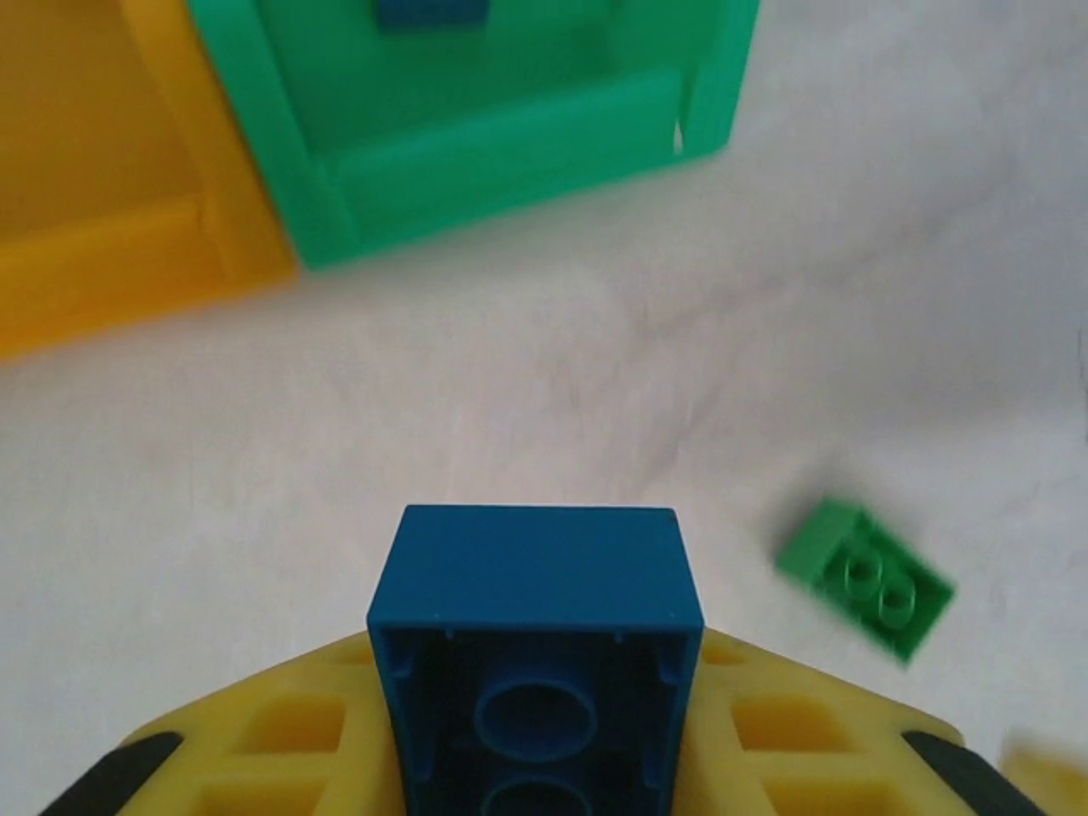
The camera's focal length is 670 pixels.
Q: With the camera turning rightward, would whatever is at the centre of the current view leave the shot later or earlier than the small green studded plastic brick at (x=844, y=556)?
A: Earlier
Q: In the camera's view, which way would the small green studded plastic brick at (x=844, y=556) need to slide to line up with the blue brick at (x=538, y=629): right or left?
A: Left
